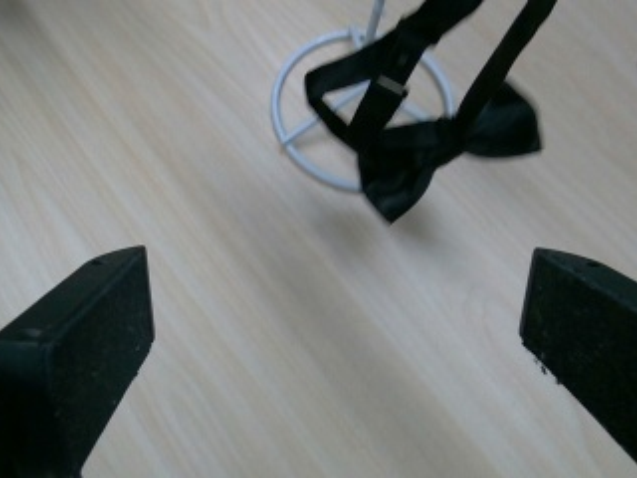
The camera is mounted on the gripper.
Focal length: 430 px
The point at 540,34 appears at a camera distance of three hundred sixty millimetres.
The point at 536,178 appears at a camera distance of three hundred twenty-one millimetres.
The point at 293,373 appears at a camera distance of two hundred sixty-five millimetres.
The point at 150,138 appears at a camera distance of three hundred three millimetres.
The point at 269,100 appears at a camera distance of three hundred twenty millimetres.
The point at 217,447 appears at a camera distance of two hundred forty-nine millimetres.
